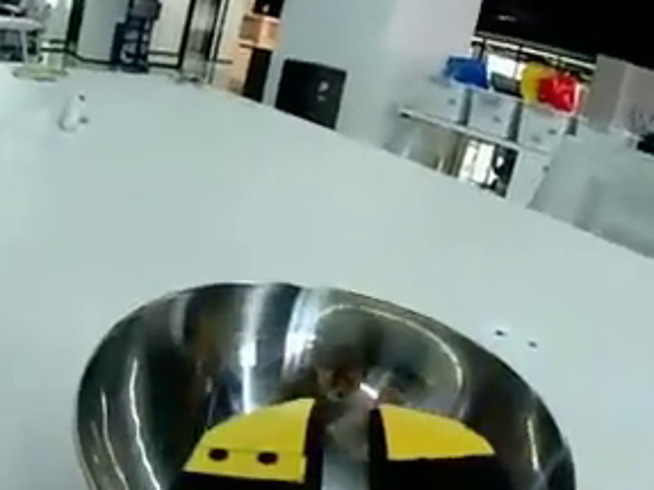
more remote of the spot at (94, 137) and the spot at (486, 67): The spot at (486, 67).
the spot at (33, 176) behind the spot at (463, 454) (depth): 45.5 cm.
point-to-point distance the spot at (94, 137)–the spot at (486, 67): 238.2 cm.
the spot at (443, 108) depth estimate: 262.3 cm.
est. distance the spot at (536, 124) to the spot at (463, 454): 242.1 cm.
measured depth of the spot at (536, 124): 219.0 cm.
camera range to the spot at (238, 258): 49.3 cm.
